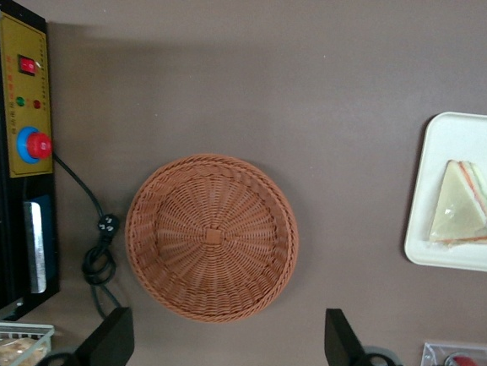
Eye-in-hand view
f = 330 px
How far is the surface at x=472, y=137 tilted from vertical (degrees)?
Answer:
89 degrees.
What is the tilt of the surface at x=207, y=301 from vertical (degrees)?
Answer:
40 degrees.
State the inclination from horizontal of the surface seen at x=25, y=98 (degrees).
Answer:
88 degrees.
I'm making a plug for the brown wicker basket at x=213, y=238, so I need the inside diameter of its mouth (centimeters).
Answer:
27.3 cm.
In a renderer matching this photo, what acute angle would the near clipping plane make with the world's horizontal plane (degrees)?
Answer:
8 degrees.
